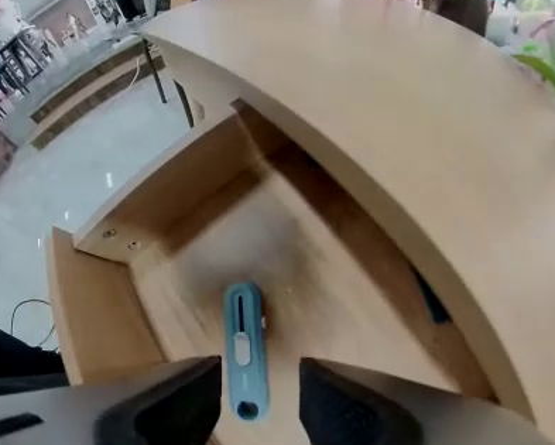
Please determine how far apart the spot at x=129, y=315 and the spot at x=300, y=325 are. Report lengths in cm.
About 14.6 cm, straight-line.
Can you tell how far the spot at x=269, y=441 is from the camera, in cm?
Somewhere near 11.7 cm.
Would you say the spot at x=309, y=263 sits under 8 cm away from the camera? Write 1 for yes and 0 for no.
0
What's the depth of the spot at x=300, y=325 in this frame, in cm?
It's 15.6 cm away.
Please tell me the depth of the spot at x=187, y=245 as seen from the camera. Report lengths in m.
Somewhere near 0.188 m.
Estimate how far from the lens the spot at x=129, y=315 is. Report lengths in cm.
It's roughly 14.5 cm from the lens.
